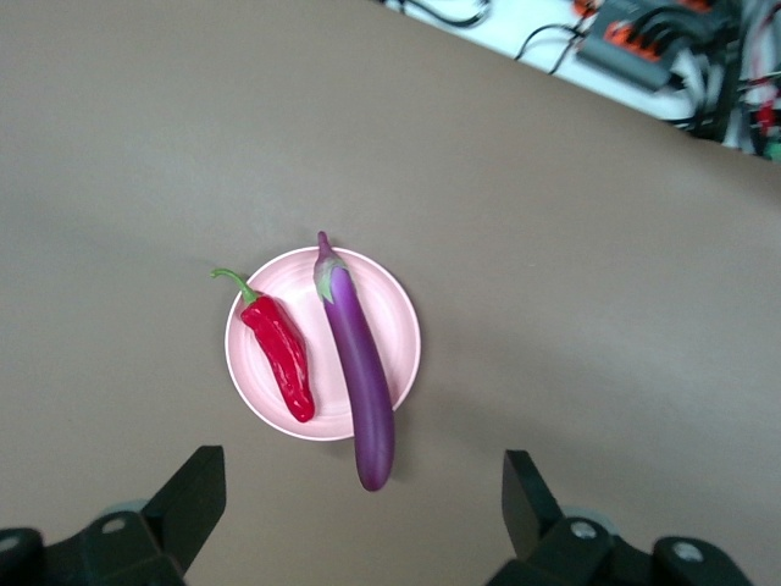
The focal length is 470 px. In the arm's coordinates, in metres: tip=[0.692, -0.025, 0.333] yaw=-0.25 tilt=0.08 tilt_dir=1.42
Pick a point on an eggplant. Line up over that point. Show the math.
Eggplant: pixel (356, 347)
Where the gripper would land: (388, 356)
Offset right in the picture ~ -0.028 m
Offset up in the picture ~ 0.014 m
Picture right, in the arm's axes = (cos(yaw), sin(yaw)) = (cos(-0.25), sin(-0.25)) = (0.969, -0.247)
Picture up, in the arm's axes = (-sin(yaw), cos(yaw)) = (0.247, 0.969)
Move = offset right * picture right + offset up * picture up = -0.028 * (0.969, -0.247) + 0.014 * (0.247, 0.969) = (-0.024, 0.020) m
New position = tip + move = (0.692, -0.025) + (-0.024, 0.020) = (0.668, -0.005) m
Length of the move = sqrt((-0.024)**2 + 0.020**2) = 0.031 m
Lined up to begin with (within 0.02 m)? 0.031 >= 0.02, so no
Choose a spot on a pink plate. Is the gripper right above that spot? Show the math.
Pink plate: pixel (286, 277)
Where the gripper would land: (388, 356)
Offset right in the picture ~ -0.104 m
Offset up in the picture ~ 0.084 m
Picture right, in the arm's axes = (cos(yaw), sin(yaw)) = (cos(-0.25), sin(-0.25)) = (0.969, -0.247)
Picture up, in the arm's axes = (-sin(yaw), cos(yaw)) = (0.247, 0.969)
Move = offset right * picture right + offset up * picture up = -0.104 * (0.969, -0.247) + 0.084 * (0.247, 0.969) = (-0.080, 0.107) m
New position = tip + move = (0.692, -0.025) + (-0.080, 0.107) = (0.612, 0.082) m
Length of the move = sqrt((-0.080)**2 + 0.107**2) = 0.134 m
Lined up (within 0.02 m)? 0.134 >= 0.02, so no
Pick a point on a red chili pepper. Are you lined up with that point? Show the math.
Red chili pepper: pixel (281, 341)
Where the gripper would land: (388, 356)
Offset right in the picture ~ -0.105 m
Offset up in the picture ~ 0.020 m
Picture right, in the arm's axes = (cos(yaw), sin(yaw)) = (cos(-0.25), sin(-0.25)) = (0.969, -0.247)
Picture up, in the arm's axes = (-sin(yaw), cos(yaw)) = (0.247, 0.969)
Move = offset right * picture right + offset up * picture up = -0.105 * (0.969, -0.247) + 0.020 * (0.247, 0.969) = (-0.097, 0.045) m
New position = tip + move = (0.692, -0.025) + (-0.097, 0.045) = (0.595, 0.020) m
Length of the move = sqrt((-0.097)**2 + 0.045**2) = 0.107 m
Lined up (within 0.02 m)? 0.107 >= 0.02, so no
